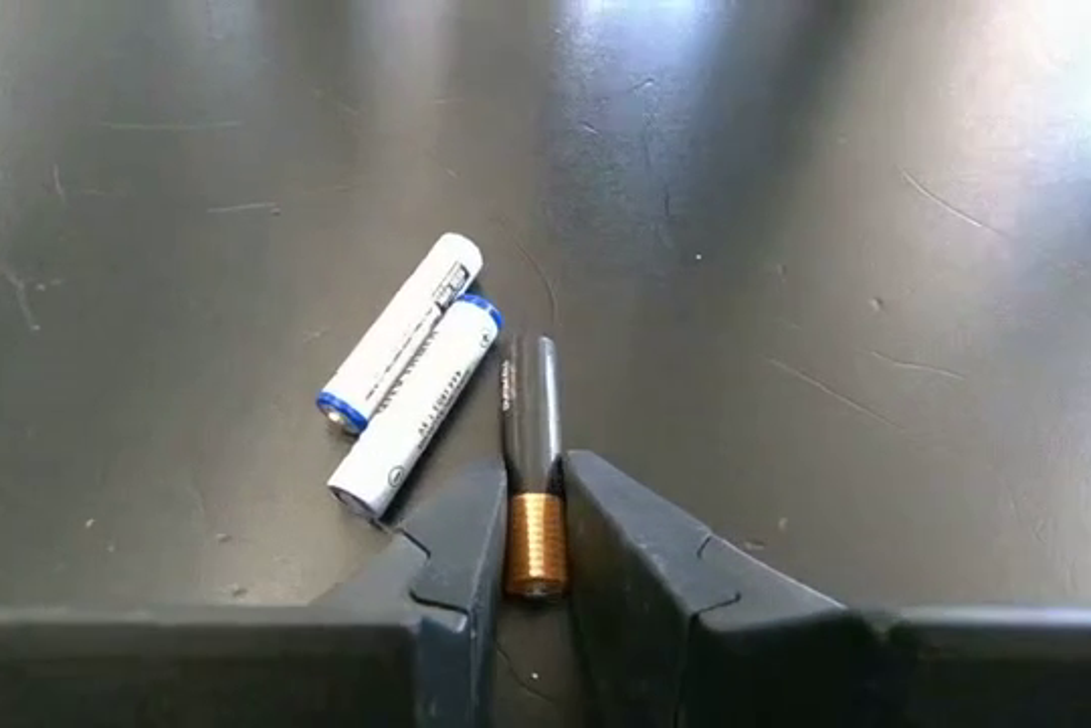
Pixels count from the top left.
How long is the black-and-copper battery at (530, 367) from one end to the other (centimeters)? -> close to 4.1 cm
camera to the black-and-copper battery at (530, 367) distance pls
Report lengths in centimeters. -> Maybe 10.4 cm.
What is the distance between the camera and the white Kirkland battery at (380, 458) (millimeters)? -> Around 89 mm.
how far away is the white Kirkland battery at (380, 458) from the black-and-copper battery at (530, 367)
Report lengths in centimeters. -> approx 2.9 cm
